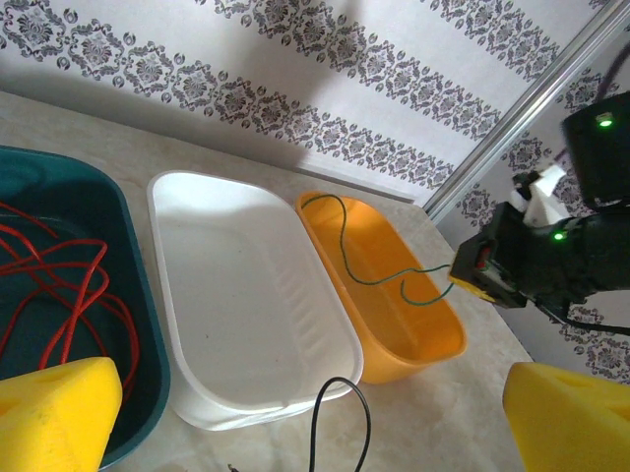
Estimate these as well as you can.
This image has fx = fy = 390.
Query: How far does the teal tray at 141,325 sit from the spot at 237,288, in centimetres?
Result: 14.5 cm.
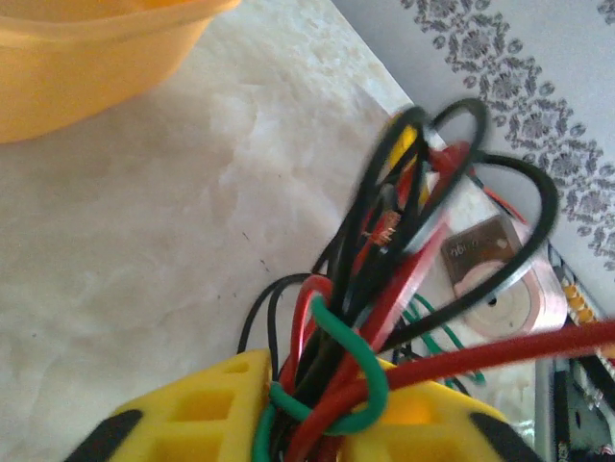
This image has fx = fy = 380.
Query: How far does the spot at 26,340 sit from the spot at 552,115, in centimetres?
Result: 51.7 cm.
